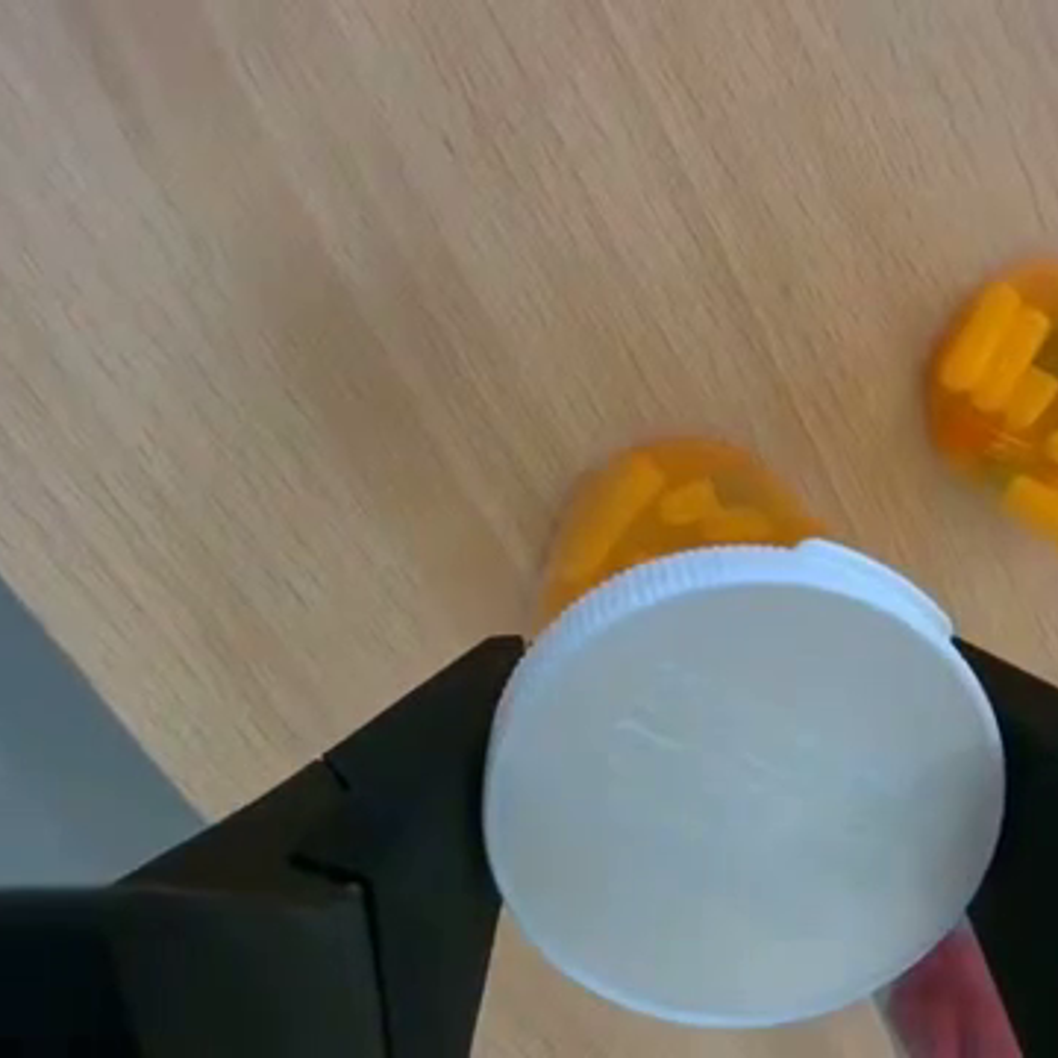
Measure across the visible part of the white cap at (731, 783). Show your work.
Physical span ≈ 4.4 cm
Opposite edges: (486, 783), (1000, 783)
Span in pixels = 1000 - 486 = 514 px
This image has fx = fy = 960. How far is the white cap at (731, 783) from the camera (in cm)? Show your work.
Distance from the camera = focal length * physical span / span in pixels = 960 * 4.4 / 514 = 8.2 cm
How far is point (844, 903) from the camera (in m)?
0.083
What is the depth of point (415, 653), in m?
0.146
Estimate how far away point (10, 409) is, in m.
0.131
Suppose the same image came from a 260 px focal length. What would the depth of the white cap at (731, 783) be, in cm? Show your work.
Distance from the camera = focal length * physical span / span in pixels = 260 * 4.4 / 514 = 2.2 cm
